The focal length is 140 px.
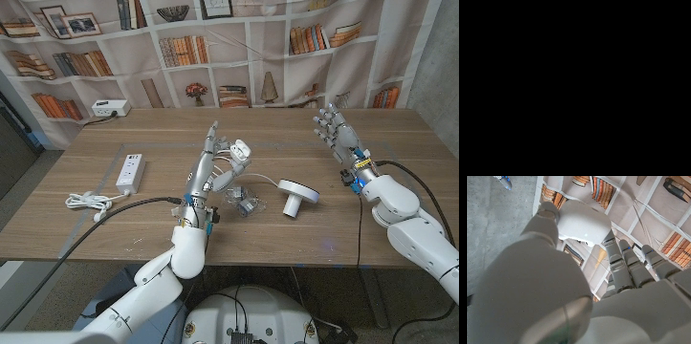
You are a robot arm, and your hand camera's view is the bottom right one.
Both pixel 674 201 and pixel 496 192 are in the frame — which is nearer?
pixel 674 201

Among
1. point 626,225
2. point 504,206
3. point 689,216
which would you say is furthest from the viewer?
point 504,206

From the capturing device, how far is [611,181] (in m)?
0.633

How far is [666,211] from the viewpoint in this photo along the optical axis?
507mm

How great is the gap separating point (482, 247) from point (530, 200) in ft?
1.532

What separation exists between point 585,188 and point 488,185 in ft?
1.830

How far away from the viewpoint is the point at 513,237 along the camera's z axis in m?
1.268

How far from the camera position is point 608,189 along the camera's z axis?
65.2 cm

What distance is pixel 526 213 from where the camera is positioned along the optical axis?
1.194m

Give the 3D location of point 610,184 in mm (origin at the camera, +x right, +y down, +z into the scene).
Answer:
(158, -339, 639)

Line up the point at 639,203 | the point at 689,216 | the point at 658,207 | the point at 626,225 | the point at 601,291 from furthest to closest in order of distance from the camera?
the point at 601,291
the point at 626,225
the point at 639,203
the point at 658,207
the point at 689,216

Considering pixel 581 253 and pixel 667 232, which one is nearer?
pixel 667 232

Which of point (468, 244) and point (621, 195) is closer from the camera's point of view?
point (621, 195)

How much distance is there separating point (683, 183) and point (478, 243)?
126.1 cm

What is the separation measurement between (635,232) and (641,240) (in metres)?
0.045

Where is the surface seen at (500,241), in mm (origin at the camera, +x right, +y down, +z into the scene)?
(-596, -140, 1214)

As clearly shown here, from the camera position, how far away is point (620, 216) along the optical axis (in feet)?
2.110

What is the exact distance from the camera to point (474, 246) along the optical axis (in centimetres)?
108.9

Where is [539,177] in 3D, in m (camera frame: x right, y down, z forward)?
(-0.248, -0.490, 0.934)

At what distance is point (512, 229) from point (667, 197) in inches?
44.55

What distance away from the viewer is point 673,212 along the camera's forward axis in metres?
0.492

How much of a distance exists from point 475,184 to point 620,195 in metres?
0.769

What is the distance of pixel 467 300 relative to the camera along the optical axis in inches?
53.76
